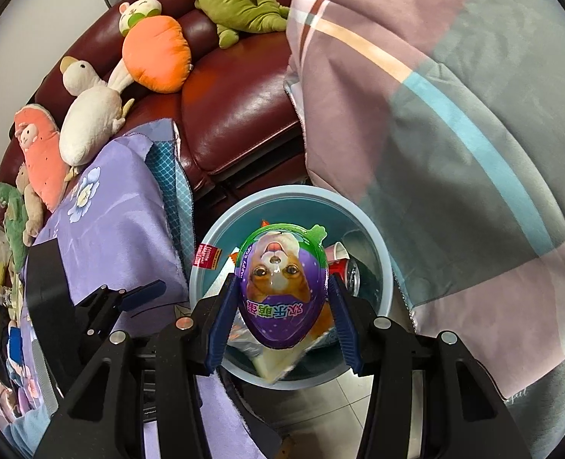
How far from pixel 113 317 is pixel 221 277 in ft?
0.52

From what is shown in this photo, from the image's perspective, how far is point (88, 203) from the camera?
1.161 feet

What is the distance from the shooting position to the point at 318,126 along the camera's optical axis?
25.9cm

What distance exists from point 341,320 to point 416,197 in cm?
14.6

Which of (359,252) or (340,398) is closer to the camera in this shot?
(359,252)

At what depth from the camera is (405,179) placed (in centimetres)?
18.5

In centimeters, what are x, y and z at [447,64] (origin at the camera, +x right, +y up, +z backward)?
(11.7, 11.5, -10.2)

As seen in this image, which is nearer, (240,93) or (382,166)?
(382,166)

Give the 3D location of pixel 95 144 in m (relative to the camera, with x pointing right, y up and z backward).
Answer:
(-0.550, 0.242, -0.486)

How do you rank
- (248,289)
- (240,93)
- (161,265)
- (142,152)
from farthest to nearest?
(240,93) → (142,152) → (161,265) → (248,289)

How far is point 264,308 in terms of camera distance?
0.11 meters

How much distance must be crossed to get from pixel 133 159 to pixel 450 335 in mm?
458

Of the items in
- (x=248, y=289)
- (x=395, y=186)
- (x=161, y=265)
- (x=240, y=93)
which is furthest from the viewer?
(x=240, y=93)

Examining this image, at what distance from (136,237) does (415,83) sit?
13.98 inches

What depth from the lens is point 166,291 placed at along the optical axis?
0.871 feet

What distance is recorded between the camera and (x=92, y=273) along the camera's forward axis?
263 millimetres

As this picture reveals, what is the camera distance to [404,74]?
0.436ft

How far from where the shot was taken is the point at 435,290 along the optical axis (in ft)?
0.64

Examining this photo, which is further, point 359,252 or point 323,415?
point 323,415

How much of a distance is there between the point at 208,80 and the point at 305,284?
24.81 inches

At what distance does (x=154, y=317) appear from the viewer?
0.757 feet

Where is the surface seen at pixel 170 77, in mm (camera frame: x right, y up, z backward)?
(-359, 481, -565)

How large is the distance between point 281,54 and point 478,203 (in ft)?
1.73
